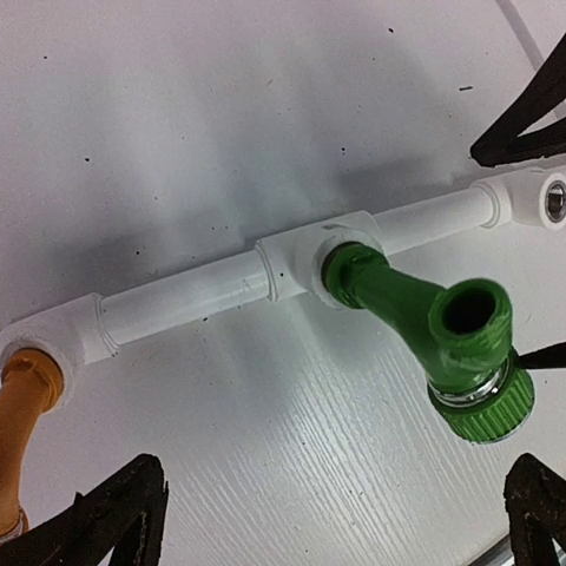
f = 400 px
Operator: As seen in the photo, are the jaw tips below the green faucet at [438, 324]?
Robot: Yes.
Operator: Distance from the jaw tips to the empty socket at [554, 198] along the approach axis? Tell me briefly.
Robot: Around 16.9 centimetres forward.
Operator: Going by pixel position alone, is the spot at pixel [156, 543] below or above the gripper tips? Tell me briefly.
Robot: The spot at pixel [156, 543] appears below the gripper tips in the camera image.
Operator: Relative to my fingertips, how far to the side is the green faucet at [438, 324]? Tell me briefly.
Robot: Roughly 2.8 centimetres right.
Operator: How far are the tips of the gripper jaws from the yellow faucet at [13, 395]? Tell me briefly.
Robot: About 12.2 centimetres straight-line.
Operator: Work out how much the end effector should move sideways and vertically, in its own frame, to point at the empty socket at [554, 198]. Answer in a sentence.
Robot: You'd move 13.9 centimetres right and 3.2 centimetres up.
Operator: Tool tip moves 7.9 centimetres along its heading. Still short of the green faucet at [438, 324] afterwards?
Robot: No
